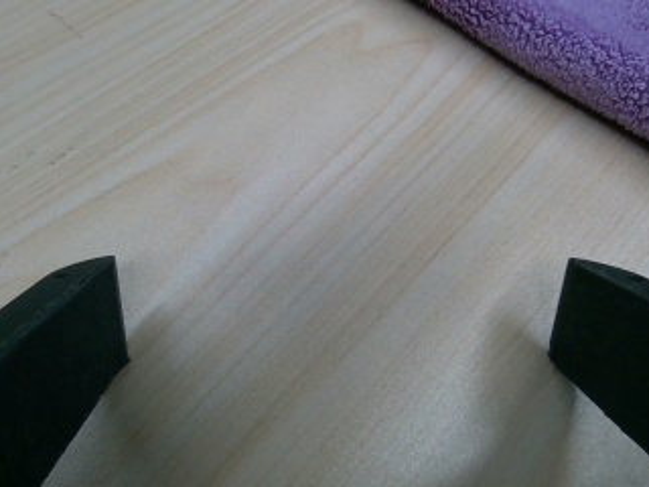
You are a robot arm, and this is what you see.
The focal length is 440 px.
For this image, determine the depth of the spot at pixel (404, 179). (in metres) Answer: Looks like 0.120 metres.
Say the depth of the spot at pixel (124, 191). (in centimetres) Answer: 11.2 centimetres from the camera.
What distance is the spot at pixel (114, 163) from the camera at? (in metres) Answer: I'd say 0.116 metres.
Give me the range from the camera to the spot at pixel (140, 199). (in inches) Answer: The camera is 4.4 inches from the spot at pixel (140, 199).
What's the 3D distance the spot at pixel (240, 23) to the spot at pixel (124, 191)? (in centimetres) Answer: About 7.3 centimetres.
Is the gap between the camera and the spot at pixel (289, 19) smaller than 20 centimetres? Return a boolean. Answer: true
